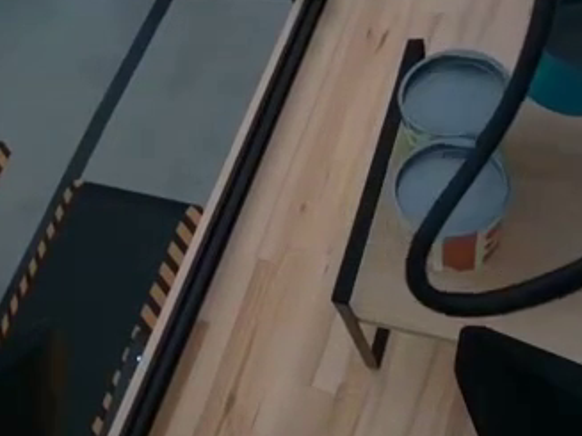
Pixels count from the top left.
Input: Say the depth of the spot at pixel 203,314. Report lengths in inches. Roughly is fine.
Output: About 22 in.
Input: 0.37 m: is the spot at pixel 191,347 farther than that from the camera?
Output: yes
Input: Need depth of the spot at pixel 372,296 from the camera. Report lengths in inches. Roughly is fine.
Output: The camera is 15 in from the spot at pixel 372,296.
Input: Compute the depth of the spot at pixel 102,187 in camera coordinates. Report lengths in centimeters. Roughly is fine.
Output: I'd say 179 cm.
